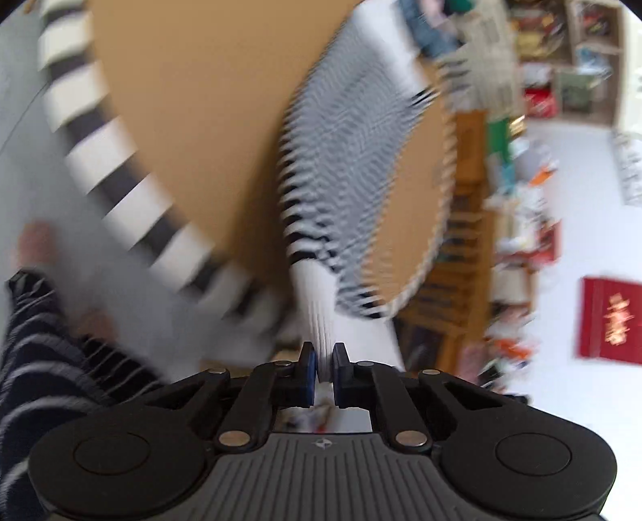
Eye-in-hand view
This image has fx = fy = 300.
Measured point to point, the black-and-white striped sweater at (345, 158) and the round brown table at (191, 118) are 15.5 cm apart.
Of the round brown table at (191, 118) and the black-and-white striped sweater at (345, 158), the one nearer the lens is the round brown table.
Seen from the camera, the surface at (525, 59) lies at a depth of 103.0 cm.
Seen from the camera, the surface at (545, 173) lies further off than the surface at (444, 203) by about 43.5 cm.
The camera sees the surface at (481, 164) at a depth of 101.7 cm.
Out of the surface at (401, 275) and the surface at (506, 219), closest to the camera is the surface at (401, 275).
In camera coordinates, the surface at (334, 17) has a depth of 25.7 cm.
